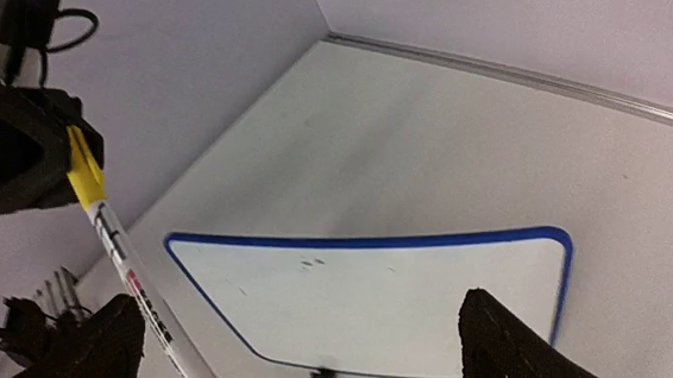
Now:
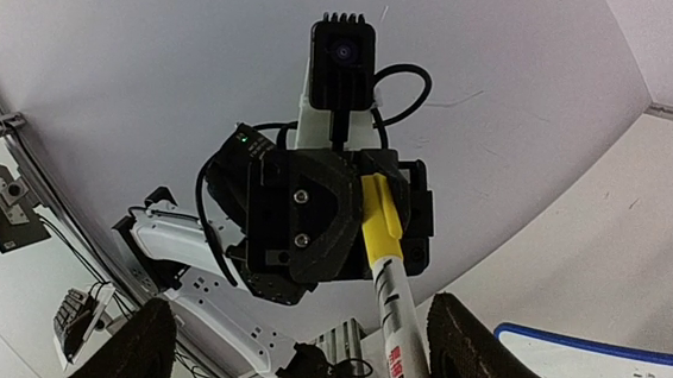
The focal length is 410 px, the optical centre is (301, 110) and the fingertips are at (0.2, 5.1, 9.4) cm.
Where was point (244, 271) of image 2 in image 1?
out of view
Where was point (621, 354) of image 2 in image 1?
[288, 245]
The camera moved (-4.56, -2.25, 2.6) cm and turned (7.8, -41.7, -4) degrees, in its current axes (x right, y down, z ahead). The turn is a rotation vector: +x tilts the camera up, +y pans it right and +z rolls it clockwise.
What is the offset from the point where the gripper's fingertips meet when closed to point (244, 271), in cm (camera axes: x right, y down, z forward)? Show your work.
Match in image 1: out of view, so can't triangulate
Depth by eye ~ 33.8 cm
Right of the camera ~ -5.0 cm
Down from the camera ~ 14.1 cm
Offset = (right, down, depth) - fingertips = (-5.0, 14.1, 33.8) - (0.2, 5.1, 9.4) = (-5.2, 9.0, 24.4) cm
Between the fingers? no
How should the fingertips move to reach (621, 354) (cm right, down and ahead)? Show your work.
Match in image 1: (288, 245)
Lens distortion: too large to triangulate
Depth by eye ~ 16.5 cm
Right of the camera ~ 19.4 cm
Down from the camera ~ 14.8 cm
Offset = (right, down, depth) - fingertips = (19.4, 14.8, 16.5) - (0.2, 5.1, 9.4) = (19.2, 9.7, 7.1) cm
Between the fingers? no
